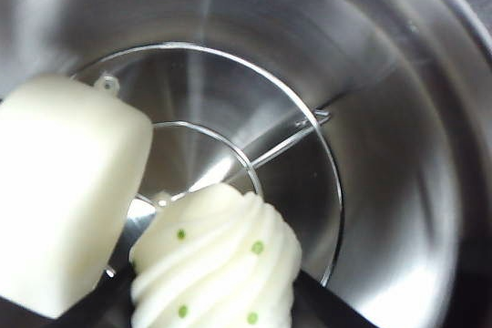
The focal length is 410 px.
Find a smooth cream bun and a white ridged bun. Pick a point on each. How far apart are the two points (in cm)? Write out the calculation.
Smooth cream bun: at (46, 193), depth: about 9.2 cm
White ridged bun: at (214, 288), depth: about 10.8 cm
Difference in the image plane: about 4.6 cm
Depth difference = 10.8 - 9.2 = 1.6 cm
Distance = sqrt(difference in the image plane^2 + depth difference^2) = sqrt(4.6^2 + 1.6^2) = 4.9 cm
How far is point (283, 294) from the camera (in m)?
0.108
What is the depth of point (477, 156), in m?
0.104
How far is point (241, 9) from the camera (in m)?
0.129
